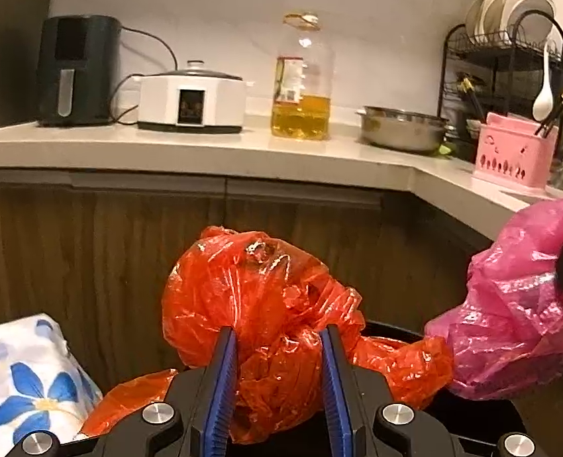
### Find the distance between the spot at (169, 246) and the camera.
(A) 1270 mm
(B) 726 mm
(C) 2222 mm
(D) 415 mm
(B)

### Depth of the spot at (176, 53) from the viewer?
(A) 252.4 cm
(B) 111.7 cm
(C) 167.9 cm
(B)

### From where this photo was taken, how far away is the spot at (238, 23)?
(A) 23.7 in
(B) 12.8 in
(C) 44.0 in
(C)

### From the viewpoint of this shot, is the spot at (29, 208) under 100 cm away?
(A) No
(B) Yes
(B)

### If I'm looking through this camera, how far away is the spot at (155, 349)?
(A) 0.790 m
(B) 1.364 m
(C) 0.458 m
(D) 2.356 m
(A)

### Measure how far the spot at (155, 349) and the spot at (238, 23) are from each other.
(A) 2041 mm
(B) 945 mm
(B)

